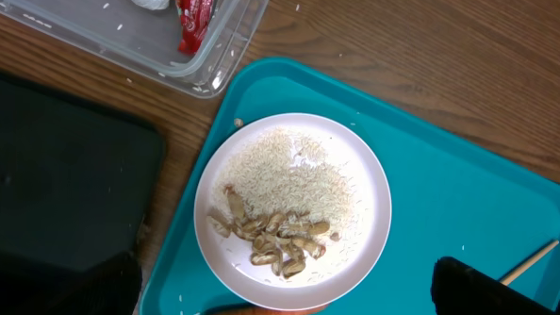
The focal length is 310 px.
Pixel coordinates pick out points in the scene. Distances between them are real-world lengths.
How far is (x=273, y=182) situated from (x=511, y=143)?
0.27m

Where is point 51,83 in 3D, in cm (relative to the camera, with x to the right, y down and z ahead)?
(-20.9, -6.8, 28.3)

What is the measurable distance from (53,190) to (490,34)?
465mm

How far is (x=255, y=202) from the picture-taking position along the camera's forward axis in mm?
288

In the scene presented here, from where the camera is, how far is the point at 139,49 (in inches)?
11.22

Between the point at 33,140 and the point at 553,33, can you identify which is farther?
the point at 553,33

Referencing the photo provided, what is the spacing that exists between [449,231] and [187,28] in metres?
0.33

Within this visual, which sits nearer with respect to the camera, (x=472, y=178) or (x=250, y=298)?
(x=250, y=298)

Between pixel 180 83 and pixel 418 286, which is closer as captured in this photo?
pixel 180 83

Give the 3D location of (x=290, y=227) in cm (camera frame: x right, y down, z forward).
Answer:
(1.0, 6.5, 28.1)

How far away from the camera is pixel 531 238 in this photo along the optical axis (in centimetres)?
33.1

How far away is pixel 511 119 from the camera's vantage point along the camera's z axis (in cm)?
32.8

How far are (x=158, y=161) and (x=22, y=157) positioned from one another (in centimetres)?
11.9

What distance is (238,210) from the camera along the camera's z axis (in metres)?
0.29

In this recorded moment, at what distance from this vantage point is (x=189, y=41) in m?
0.26

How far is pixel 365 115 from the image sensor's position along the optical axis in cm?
30.9

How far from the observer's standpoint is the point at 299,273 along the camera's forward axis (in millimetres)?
300

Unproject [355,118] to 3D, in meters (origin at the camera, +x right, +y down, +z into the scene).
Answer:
(0.077, -0.040, 0.309)

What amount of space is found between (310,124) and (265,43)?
0.09m

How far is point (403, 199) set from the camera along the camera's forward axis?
31.6 centimetres

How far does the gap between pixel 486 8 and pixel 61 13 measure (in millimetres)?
421
